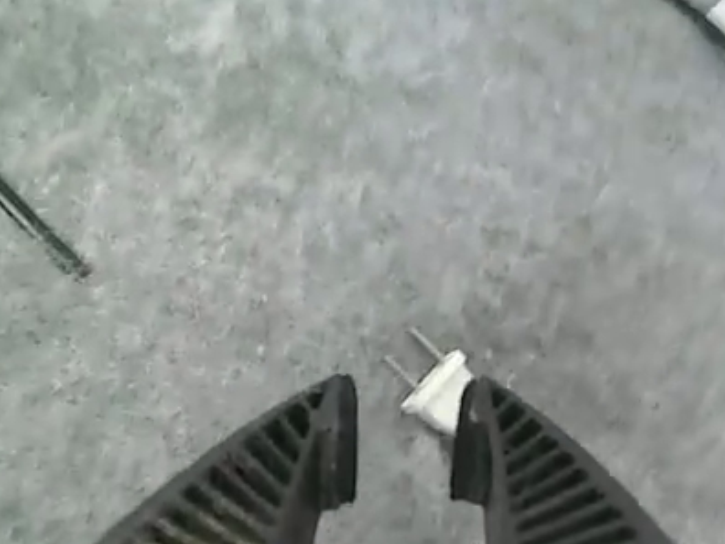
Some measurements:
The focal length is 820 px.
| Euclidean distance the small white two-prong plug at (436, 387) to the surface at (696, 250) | 12.3 centimeters |
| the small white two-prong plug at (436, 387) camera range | 25.5 centimeters |
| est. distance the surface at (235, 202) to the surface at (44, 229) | 5.4 centimeters |
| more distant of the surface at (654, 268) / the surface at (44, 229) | The surface at (654, 268) |
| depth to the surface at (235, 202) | 26.1 centimeters |
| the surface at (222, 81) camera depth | 26.8 centimeters |
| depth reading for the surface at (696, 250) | 30.5 centimeters |
